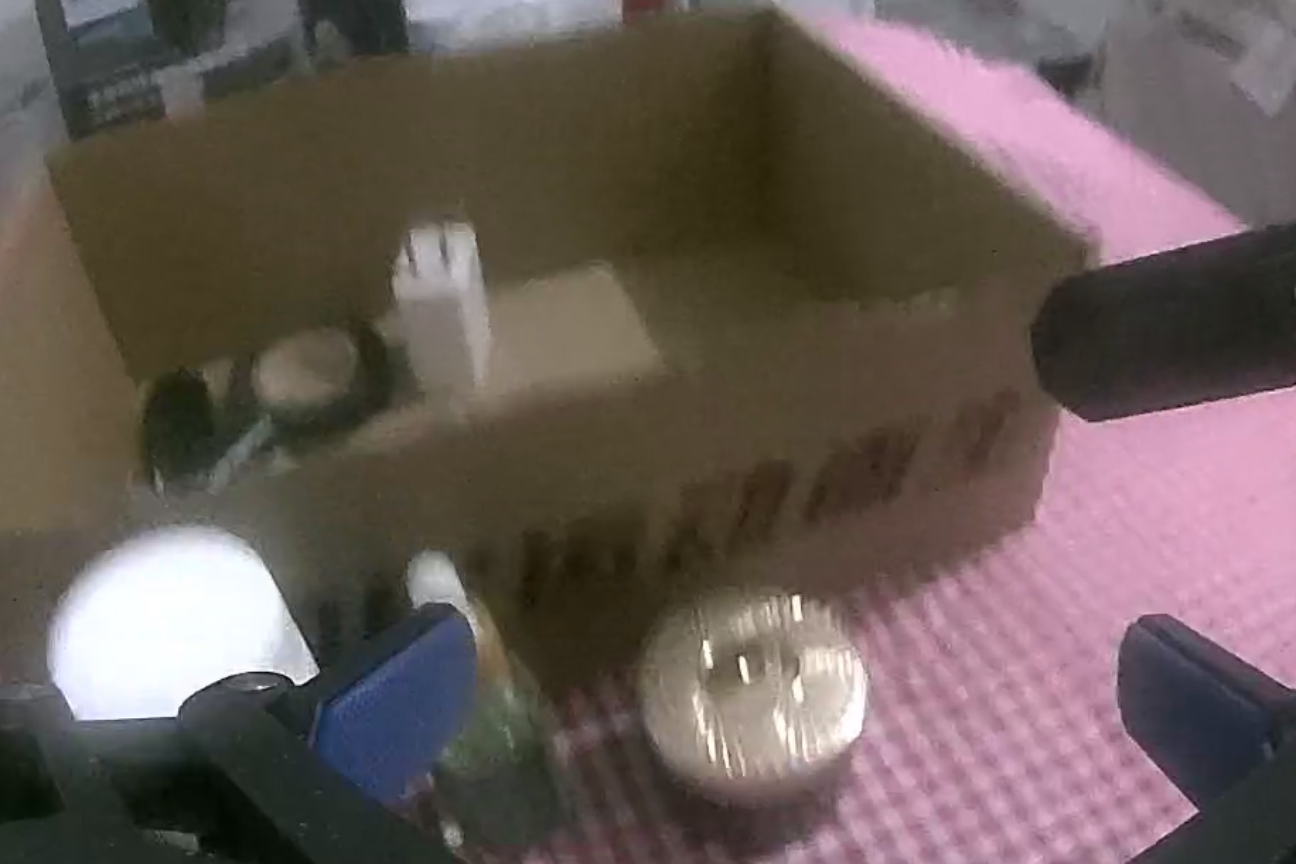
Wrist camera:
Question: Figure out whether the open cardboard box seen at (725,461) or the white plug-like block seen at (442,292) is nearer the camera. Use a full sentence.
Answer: Looking at the white plug-like block seen at (442,292) and the open cardboard box seen at (725,461), the camera sits closer to the open cardboard box.

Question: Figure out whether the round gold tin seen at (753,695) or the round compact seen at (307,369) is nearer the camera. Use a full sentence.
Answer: Looking at the round compact seen at (307,369) and the round gold tin seen at (753,695), the camera sits closer to the round gold tin.

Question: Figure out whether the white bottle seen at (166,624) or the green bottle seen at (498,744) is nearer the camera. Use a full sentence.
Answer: Looking at the green bottle seen at (498,744) and the white bottle seen at (166,624), the camera sits closer to the white bottle.

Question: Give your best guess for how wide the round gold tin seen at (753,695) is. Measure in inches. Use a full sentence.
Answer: The real-world width of the round gold tin seen at (753,695) is close to 2.2 in.

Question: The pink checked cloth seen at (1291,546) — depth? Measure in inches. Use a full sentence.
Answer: In this image, the depth of the pink checked cloth seen at (1291,546) is roughly 14.0 in.

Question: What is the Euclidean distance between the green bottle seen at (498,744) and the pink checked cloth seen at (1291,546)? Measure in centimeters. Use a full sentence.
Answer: The real-world distance between the green bottle seen at (498,744) and the pink checked cloth seen at (1291,546) is approximately 28.0 cm.

